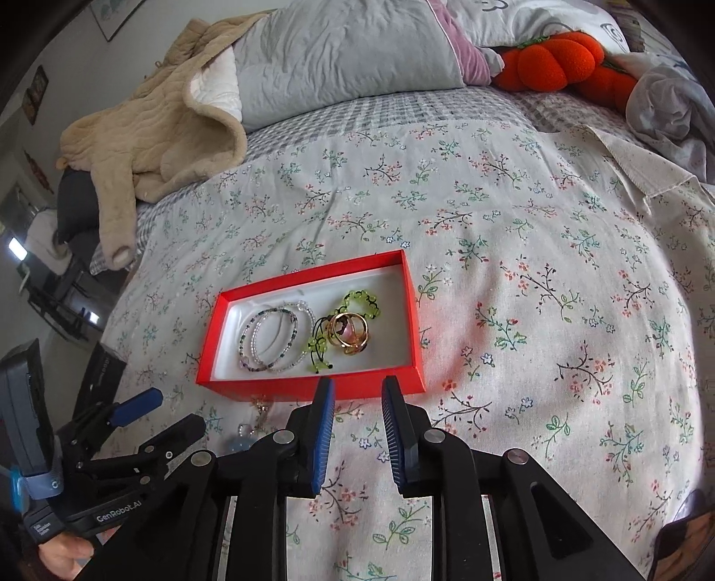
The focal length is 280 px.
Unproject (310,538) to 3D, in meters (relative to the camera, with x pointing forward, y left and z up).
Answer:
(0.154, 0.036, -0.167)

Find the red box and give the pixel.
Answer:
(309, 386)

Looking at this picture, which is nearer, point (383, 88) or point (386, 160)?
point (386, 160)

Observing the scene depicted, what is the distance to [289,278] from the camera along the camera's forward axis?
225 millimetres

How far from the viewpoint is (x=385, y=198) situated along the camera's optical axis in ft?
1.105

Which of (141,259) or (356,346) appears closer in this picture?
(356,346)

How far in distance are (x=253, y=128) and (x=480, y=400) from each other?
83.2 centimetres

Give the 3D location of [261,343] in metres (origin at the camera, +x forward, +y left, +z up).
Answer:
(0.224, 0.083, -0.024)

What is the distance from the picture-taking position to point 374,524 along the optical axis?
5.99 inches

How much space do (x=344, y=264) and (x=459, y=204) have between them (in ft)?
0.586

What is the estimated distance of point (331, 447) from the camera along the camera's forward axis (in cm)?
19.5

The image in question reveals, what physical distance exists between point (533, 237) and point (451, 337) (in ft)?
0.454

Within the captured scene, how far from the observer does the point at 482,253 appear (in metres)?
0.235

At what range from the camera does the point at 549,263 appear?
0.211 m

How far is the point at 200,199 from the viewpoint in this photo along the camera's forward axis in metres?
0.475

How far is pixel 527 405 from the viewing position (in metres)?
0.166

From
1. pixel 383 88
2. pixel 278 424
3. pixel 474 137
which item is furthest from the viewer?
pixel 383 88

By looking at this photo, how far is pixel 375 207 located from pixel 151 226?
25.80 inches
